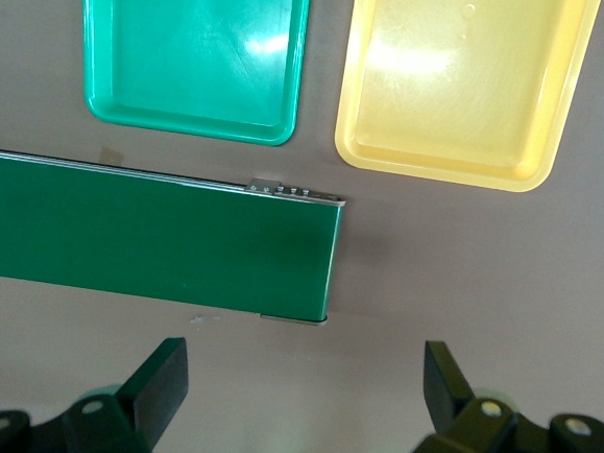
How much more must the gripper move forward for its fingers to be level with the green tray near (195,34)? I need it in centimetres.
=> It's 34.3 cm.
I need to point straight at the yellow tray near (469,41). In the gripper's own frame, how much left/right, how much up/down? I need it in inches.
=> Shift 6.7 in right and 8.4 in up.
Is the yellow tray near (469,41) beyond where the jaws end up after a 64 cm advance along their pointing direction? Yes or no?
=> No.
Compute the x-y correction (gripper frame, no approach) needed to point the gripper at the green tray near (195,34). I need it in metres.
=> Move 0.154 m left and 0.223 m up.
